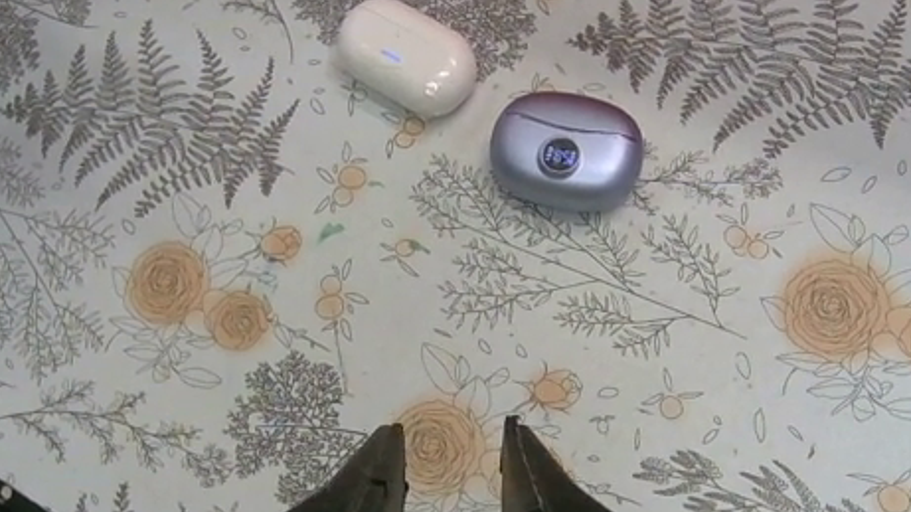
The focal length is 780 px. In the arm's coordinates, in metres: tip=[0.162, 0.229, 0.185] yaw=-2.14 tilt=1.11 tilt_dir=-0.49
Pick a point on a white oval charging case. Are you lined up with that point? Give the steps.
White oval charging case: pixel (404, 54)
Spot straight below the gripper: (526, 489)
Error right in the picture: about -0.048 m
Error up in the picture: about 0.184 m
Picture right, in the arm's axes = (cos(yaw), sin(yaw)) = (cos(-2.14), sin(-2.14)) = (-0.539, -0.842)
Picture up, in the arm's axes = (-sin(yaw), cos(yaw)) = (0.842, -0.539)
Move = error right * picture right + error up * picture up = -0.048 * (-0.539, -0.842) + 0.184 * (0.842, -0.539) = (0.181, -0.059) m
Target = tip + move = (0.162, 0.229) + (0.181, -0.059) = (0.343, 0.170) m
Length of the move = sqrt(0.181^2 + (-0.059)^2) = 0.190 m
Lined up (within 0.02 m)? 0.190 >= 0.02, so no
